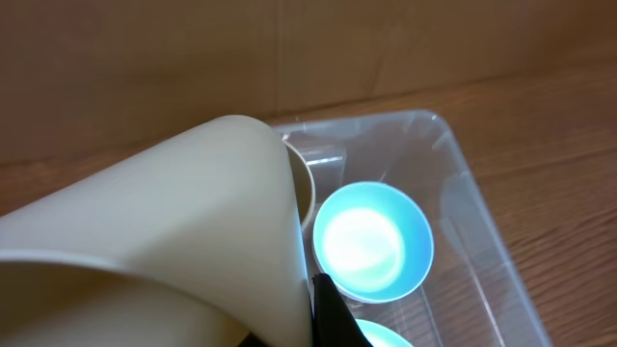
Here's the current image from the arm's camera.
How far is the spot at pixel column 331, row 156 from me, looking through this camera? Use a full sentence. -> The spot at pixel column 331, row 156 has a depth from the camera of 12.5 inches.
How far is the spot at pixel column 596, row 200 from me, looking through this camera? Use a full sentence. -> The spot at pixel column 596, row 200 has a depth from the camera of 17.0 inches.
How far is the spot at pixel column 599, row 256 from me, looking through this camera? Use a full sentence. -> The spot at pixel column 599, row 256 has a depth from the camera of 15.6 inches.
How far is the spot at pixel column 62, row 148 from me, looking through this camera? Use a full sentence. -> The spot at pixel column 62, row 148 has a depth from the camera of 15.1 inches.
